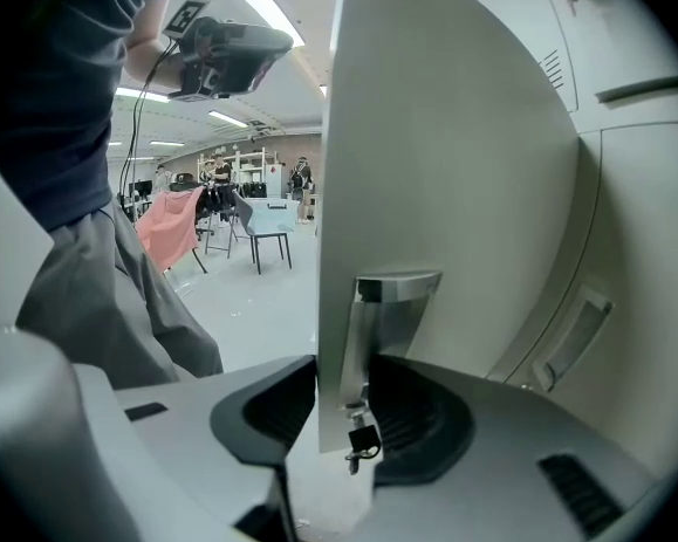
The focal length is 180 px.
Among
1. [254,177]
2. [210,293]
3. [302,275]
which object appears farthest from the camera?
[254,177]

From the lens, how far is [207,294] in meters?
1.290

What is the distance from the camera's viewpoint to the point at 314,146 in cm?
370.4

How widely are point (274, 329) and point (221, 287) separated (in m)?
0.752

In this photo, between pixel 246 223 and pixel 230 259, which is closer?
pixel 246 223

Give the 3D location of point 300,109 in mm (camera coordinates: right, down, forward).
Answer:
(-916, -3778, 3219)

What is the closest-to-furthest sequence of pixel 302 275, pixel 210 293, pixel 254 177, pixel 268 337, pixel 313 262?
1. pixel 268 337
2. pixel 210 293
3. pixel 302 275
4. pixel 313 262
5. pixel 254 177

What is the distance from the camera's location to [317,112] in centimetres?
339.1

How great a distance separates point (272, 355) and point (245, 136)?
5436mm

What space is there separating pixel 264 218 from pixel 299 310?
0.839 m

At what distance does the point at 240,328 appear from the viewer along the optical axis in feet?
3.369

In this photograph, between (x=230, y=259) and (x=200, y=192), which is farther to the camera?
(x=230, y=259)

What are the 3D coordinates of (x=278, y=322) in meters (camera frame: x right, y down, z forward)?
(-0.406, 0.344, 1.123)

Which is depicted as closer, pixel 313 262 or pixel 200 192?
pixel 200 192

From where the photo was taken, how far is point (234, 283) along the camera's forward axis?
4.865 ft

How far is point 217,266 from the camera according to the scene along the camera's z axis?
175.0cm

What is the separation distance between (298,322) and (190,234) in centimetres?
127.8

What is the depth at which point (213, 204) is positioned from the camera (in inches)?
61.60

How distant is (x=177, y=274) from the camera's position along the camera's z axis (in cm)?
151.6

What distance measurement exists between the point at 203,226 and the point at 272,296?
2.725 meters

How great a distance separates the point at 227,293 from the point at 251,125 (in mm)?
4639

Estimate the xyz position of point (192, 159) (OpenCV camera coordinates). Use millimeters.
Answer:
(-4491, -3382, 3944)

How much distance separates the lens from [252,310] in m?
1.191
